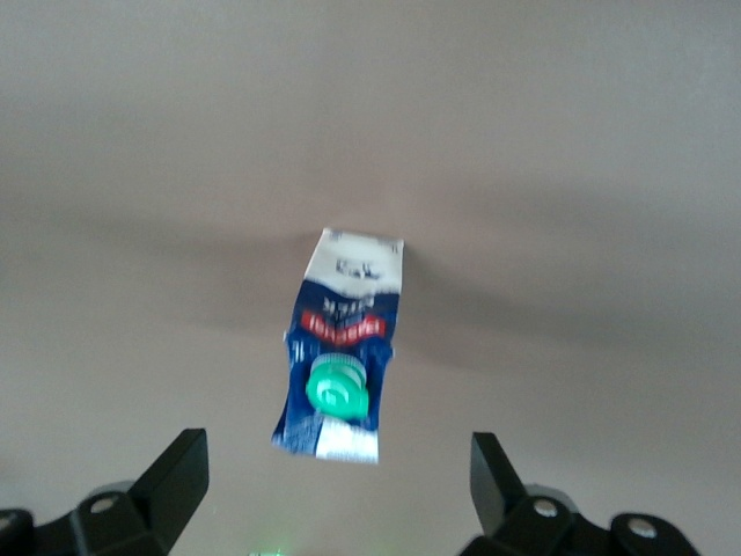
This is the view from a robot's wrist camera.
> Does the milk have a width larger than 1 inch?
Yes
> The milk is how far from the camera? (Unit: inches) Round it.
About 10 inches
